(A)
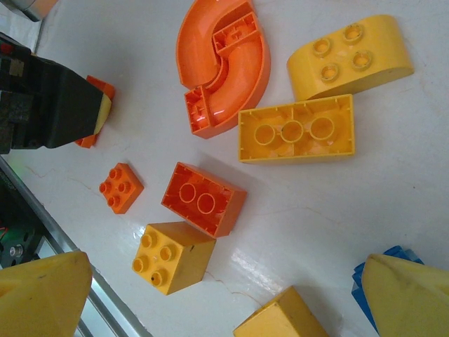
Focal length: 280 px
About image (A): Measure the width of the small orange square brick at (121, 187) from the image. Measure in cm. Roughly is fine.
3 centimeters
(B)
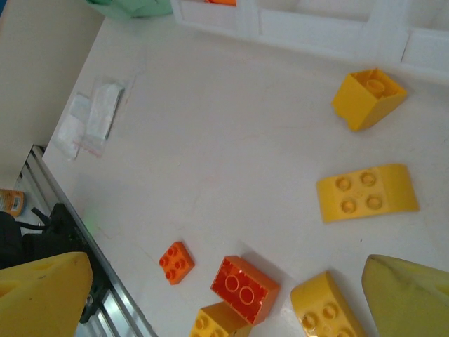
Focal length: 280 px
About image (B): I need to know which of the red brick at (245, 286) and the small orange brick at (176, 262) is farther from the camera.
the small orange brick
